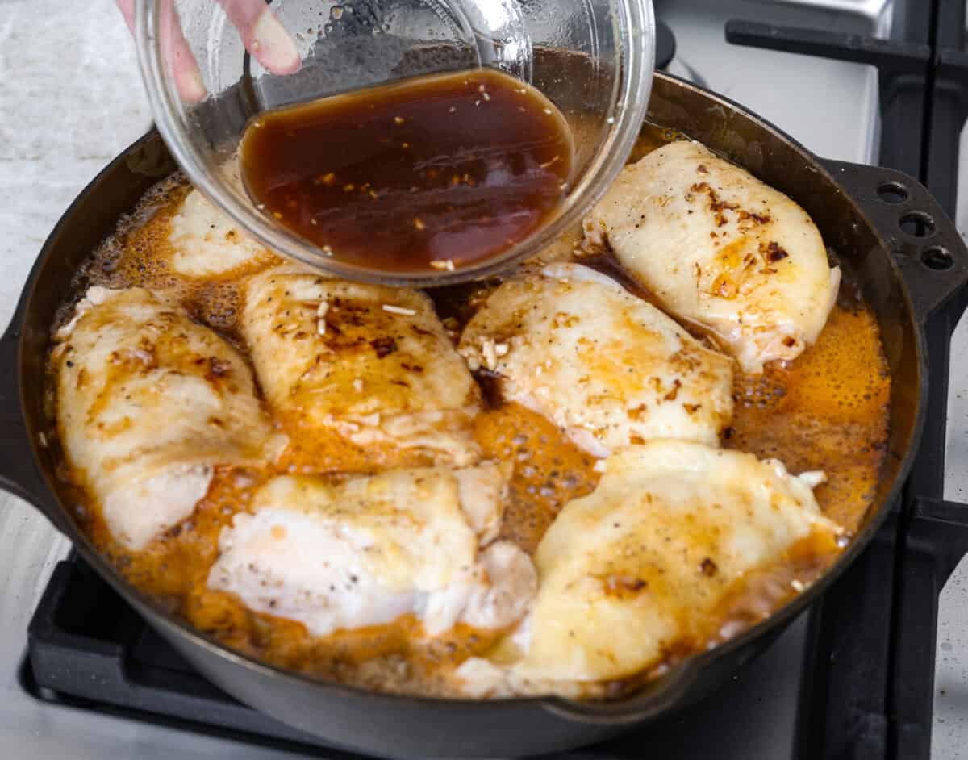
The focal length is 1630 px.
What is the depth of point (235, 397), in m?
0.583
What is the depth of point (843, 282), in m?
0.642
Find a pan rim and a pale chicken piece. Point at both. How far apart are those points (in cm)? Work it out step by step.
Pan rim: pixel (551, 703), depth ≈ 47.4 cm
Pale chicken piece: pixel (652, 565), depth ≈ 53.3 cm
Difference across the image ≈ 4.9 cm
Depth difference = 53.3 − 47.4 = 5.9 cm
Straight-line distance = √(difference across the image² + depth difference²) = √(4.9² + 5.9²) = 7.7 cm
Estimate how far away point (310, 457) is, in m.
0.576
